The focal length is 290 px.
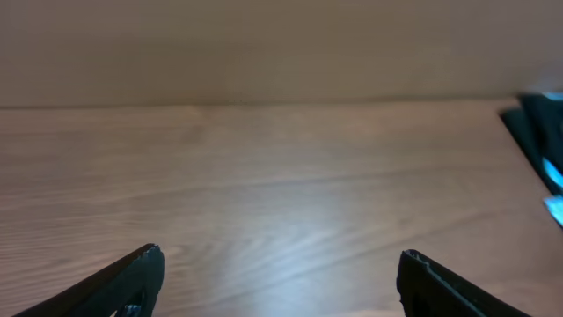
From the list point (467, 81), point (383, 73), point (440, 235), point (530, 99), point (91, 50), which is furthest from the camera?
point (530, 99)

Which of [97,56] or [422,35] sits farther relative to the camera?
[422,35]

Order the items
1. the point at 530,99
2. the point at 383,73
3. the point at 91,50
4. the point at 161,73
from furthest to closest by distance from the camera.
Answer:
the point at 530,99 > the point at 383,73 > the point at 161,73 > the point at 91,50

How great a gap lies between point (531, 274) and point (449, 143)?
262 mm

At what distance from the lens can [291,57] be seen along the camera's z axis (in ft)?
1.482

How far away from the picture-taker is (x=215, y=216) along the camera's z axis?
0.443 metres

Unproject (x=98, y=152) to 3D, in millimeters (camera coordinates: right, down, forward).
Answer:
(-299, -11, 459)

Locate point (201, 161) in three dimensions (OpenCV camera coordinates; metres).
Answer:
(-0.137, 0.003, 0.479)

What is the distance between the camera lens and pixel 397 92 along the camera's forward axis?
0.592 m

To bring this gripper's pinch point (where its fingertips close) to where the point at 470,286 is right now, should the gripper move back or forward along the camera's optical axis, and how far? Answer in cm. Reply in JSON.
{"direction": "back", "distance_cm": 2.7}

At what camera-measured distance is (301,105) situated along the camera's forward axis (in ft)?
1.853

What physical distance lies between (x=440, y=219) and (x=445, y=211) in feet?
0.068

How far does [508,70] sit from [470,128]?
0.135 meters

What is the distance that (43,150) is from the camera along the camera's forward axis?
44.7 centimetres

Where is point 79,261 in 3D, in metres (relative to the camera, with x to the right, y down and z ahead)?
(-0.278, 0.139, 0.387)

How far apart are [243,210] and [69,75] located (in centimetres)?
32.9

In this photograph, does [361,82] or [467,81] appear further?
[467,81]

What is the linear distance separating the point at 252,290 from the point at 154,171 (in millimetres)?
240

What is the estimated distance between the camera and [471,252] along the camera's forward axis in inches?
18.92

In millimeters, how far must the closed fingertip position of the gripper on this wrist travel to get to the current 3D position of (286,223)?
366

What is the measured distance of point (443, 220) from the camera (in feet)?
1.638

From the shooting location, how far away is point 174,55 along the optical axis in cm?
41.2

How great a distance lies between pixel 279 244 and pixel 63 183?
1.118ft

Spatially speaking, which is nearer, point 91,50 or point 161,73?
point 91,50

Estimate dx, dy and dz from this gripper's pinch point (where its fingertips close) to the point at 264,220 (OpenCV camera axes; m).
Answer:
(-0.028, 0.063, 0.356)

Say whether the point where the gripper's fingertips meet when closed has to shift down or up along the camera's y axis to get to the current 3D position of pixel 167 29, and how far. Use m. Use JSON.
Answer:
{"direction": "up", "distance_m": 0.202}

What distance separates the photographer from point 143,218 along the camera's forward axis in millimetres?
425
